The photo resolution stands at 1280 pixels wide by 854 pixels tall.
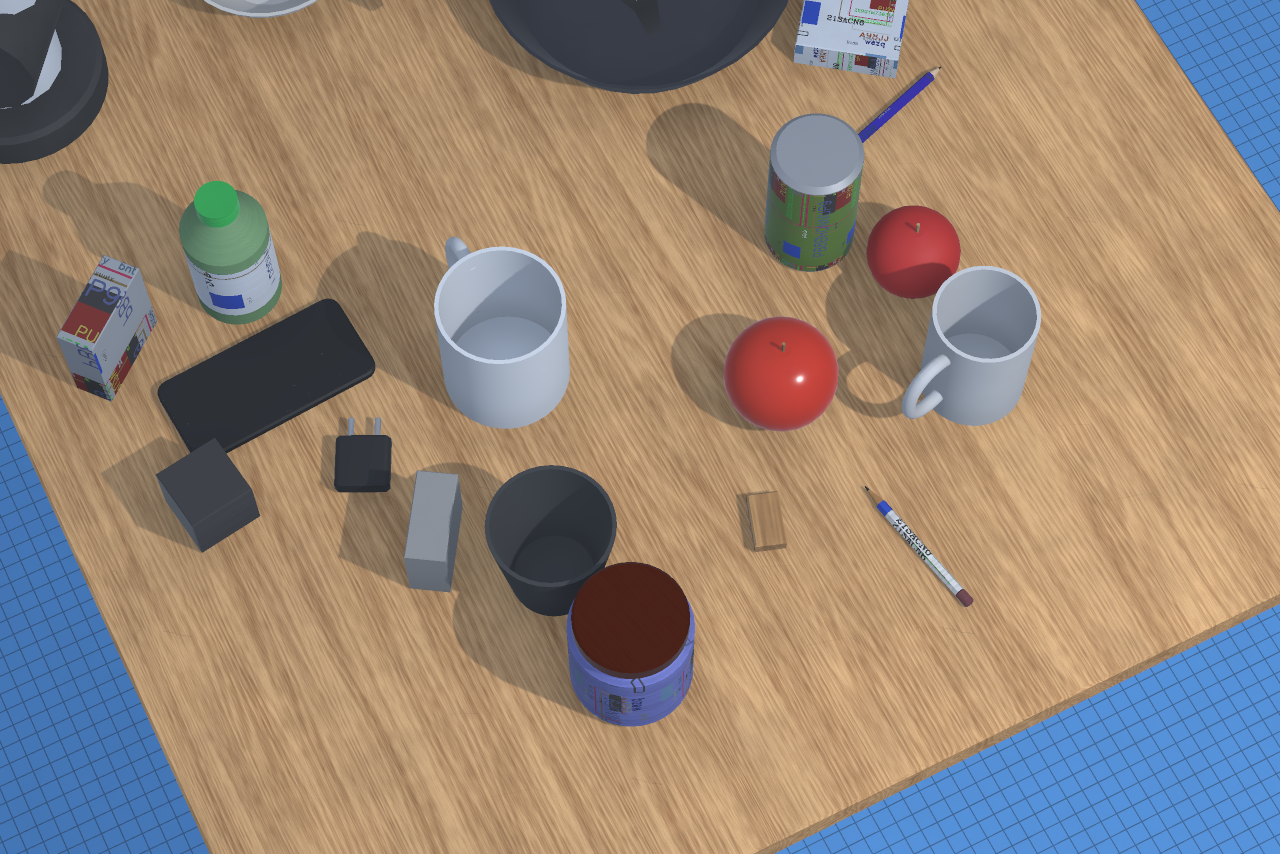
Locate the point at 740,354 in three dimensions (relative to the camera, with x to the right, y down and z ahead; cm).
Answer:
(7.0, -5.1, 201.3)

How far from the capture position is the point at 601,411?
2.067m

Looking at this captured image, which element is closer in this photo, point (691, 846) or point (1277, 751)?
point (691, 846)

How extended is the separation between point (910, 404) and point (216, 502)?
48.4 centimetres

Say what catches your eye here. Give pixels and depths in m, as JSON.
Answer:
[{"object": "jar", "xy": [631, 644], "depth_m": 1.881}, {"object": "pencil", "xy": [921, 549], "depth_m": 2.013}]

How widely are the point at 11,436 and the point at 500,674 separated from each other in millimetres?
962

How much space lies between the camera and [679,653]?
1889 mm

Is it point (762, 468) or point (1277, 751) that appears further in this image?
point (1277, 751)

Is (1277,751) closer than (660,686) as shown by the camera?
No

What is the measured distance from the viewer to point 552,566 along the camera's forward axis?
6.601ft

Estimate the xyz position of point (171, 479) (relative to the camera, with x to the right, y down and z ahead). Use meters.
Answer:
(-0.324, 0.036, 1.992)

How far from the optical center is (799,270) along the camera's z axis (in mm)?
2109

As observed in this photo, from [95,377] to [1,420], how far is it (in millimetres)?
785

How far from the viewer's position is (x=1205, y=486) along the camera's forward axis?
2041 mm

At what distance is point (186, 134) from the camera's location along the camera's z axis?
85.19 inches

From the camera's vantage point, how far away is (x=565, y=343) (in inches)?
79.34

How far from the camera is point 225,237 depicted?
2004 millimetres

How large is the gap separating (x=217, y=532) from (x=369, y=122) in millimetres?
353
